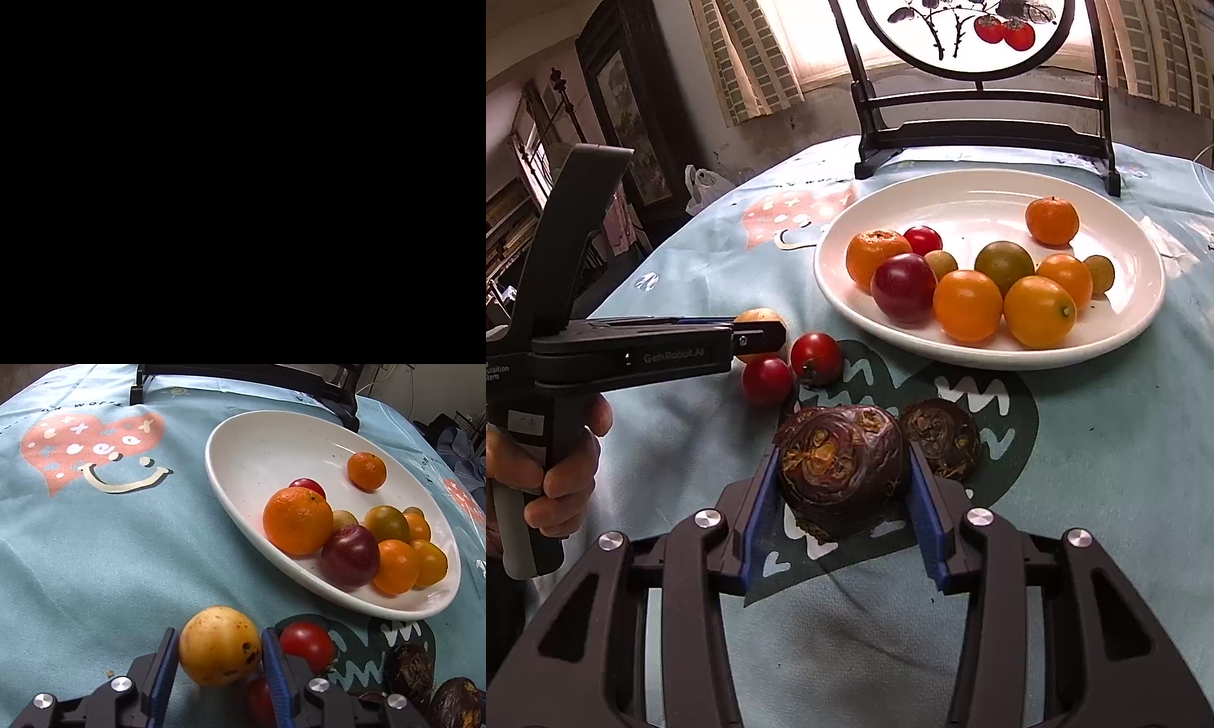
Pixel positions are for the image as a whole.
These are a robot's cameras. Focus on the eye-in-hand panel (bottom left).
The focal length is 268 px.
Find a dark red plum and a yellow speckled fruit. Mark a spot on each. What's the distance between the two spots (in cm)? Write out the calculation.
Dark red plum: pixel (350, 557), depth ≈ 14.2 cm
Yellow speckled fruit: pixel (219, 645), depth ≈ 10.8 cm
Offset in the image plane ≈ 8.6 cm
Depth offset = 14.2 − 10.8 = 3.4 cm
Straight-line distance = √(offset in the image plane² + depth offset²) = √(8.6² + 3.4²) = 9.2 cm
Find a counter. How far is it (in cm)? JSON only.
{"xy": [54, 560], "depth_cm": 14.8}
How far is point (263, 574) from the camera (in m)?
0.17
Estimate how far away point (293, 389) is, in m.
0.36
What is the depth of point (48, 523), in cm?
16.3
